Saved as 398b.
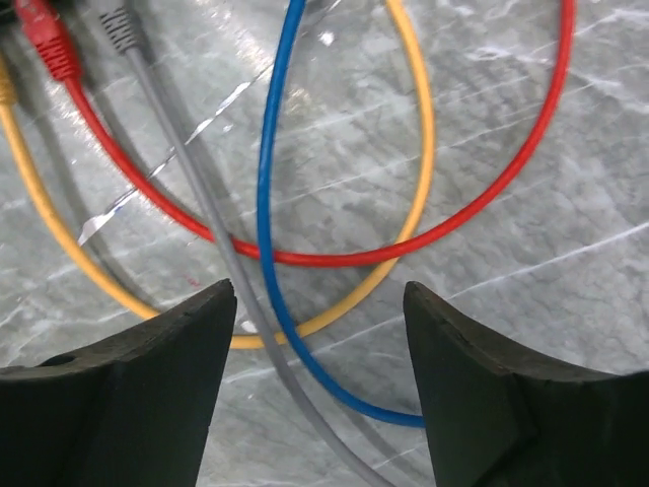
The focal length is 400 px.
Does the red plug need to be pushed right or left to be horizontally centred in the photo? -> Right
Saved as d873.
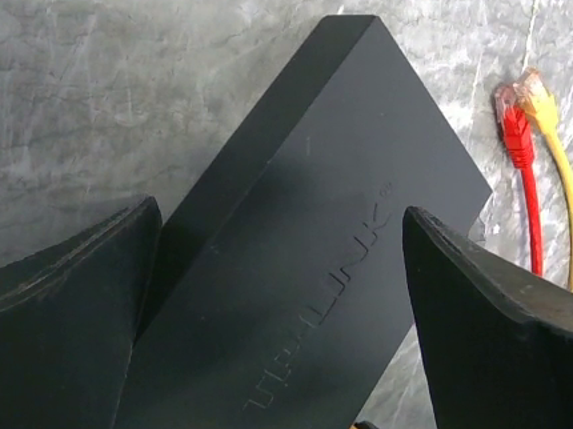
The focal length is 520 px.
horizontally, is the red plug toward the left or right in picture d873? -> Right
